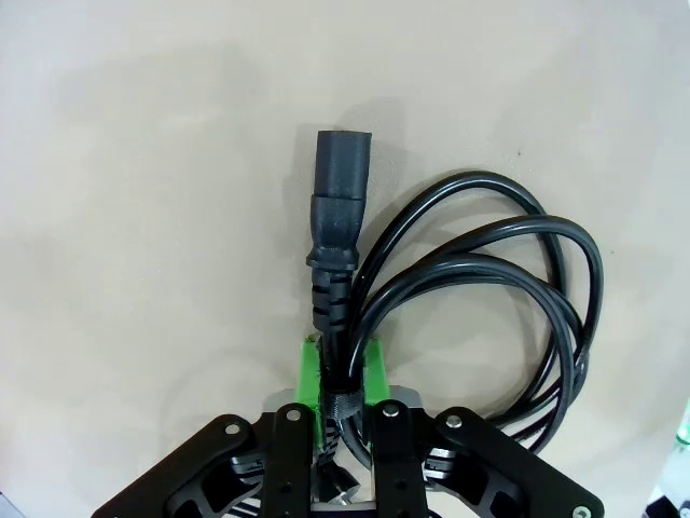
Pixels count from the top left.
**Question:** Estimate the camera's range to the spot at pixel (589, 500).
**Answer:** around 66 millimetres

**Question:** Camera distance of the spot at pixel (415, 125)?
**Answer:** around 123 millimetres

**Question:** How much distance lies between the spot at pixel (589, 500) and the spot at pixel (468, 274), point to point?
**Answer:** around 88 millimetres

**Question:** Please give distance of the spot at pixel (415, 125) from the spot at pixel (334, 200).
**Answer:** around 39 millimetres

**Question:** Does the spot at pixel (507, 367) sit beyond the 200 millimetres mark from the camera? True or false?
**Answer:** false

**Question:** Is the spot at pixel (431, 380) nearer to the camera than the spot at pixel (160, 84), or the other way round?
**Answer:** the spot at pixel (160, 84)

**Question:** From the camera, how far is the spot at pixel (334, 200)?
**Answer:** around 113 millimetres

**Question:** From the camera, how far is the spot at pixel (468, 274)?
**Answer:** around 136 millimetres

